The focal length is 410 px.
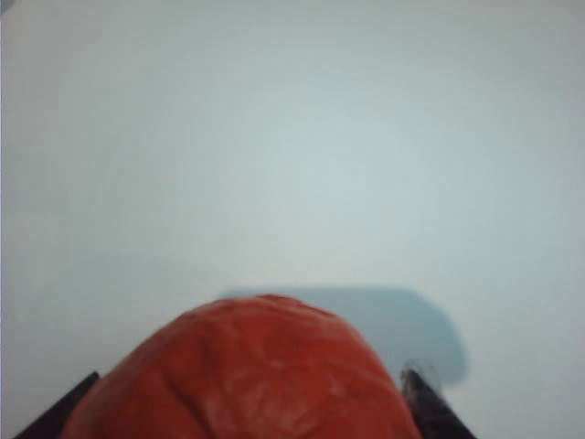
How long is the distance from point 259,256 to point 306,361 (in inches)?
2.92

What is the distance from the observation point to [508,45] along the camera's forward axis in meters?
0.167

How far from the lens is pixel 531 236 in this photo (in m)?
0.138

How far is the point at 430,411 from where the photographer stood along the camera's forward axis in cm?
8.4

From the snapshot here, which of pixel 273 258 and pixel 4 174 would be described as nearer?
pixel 273 258

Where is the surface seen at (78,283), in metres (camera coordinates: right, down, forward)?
(-0.076, 0.023, 0.144)

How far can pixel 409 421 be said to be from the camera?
3.05 inches

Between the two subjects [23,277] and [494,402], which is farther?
[23,277]

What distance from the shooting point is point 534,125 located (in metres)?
0.153

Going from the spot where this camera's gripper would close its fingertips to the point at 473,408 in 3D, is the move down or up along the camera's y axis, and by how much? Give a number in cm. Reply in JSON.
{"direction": "down", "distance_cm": 1.8}

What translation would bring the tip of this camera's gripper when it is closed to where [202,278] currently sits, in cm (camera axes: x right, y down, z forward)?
(-2.3, -1.7, 4.6)

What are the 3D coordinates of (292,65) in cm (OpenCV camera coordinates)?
(-0.2, -6.3, 17.2)

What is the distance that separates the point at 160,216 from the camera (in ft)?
0.497

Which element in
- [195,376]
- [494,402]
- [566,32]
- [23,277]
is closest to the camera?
[195,376]

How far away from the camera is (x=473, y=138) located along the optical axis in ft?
0.502

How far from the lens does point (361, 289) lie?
0.446ft

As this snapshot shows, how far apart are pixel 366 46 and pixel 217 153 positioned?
0.251 ft

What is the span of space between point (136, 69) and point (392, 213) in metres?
0.123

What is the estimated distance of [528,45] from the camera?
0.166 meters

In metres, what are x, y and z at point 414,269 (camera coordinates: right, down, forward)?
(0.038, 0.017, 0.137)

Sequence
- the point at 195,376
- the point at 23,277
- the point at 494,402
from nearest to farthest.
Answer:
1. the point at 195,376
2. the point at 494,402
3. the point at 23,277

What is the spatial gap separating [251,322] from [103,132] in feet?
0.408

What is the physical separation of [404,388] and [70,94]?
171 millimetres

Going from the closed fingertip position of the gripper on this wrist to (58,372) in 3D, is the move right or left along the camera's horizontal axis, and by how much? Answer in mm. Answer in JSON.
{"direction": "left", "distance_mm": 68}

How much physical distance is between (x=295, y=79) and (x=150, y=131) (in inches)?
2.43

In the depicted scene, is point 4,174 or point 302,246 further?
point 4,174

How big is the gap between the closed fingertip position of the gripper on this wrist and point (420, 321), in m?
0.059
